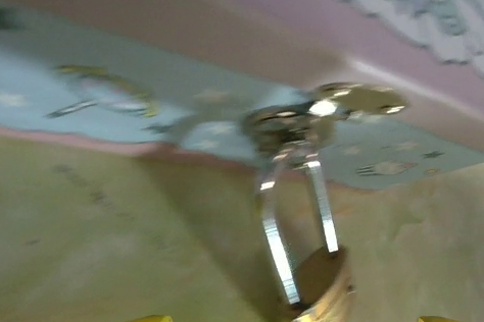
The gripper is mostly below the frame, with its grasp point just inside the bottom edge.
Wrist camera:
- sideways move to the brass padlock located at (x=317, y=292) (cm; positive means right): 0.7
- forward end effector travel left to the brass padlock located at (x=317, y=292) (cm): 1.9
